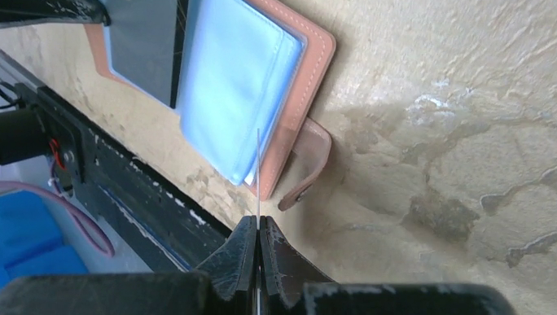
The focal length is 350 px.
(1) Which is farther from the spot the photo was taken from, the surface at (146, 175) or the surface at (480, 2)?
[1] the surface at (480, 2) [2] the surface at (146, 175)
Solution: 2
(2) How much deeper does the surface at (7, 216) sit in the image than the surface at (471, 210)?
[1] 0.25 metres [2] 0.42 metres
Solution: 2
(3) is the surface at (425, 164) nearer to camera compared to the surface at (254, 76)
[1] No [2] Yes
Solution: 2
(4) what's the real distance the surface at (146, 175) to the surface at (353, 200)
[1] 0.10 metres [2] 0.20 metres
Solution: 2
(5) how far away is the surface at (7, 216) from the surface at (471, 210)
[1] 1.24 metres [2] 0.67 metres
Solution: 2
